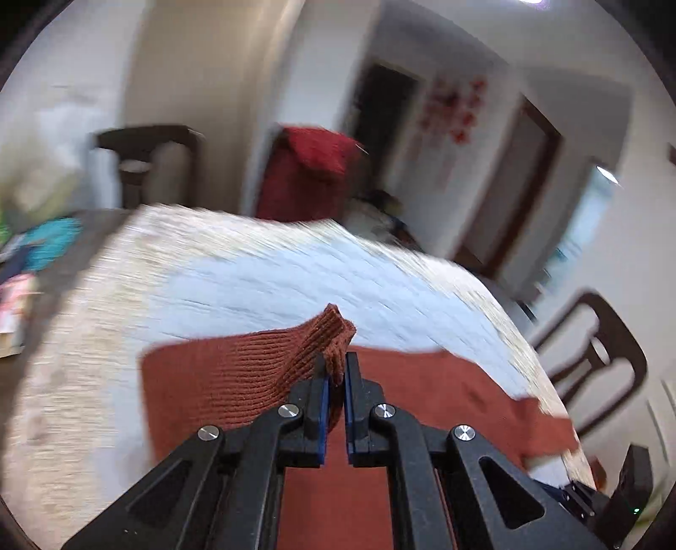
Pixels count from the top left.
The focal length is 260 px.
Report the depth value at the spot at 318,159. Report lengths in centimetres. Its depth is about 82.9cm.
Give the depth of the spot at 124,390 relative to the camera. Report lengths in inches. Roughly 6.7in.
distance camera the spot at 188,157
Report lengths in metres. 0.527m.
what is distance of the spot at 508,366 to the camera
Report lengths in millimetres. It's roughly 359mm from the lens.
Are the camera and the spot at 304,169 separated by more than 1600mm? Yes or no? No.
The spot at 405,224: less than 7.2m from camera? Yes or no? Yes.
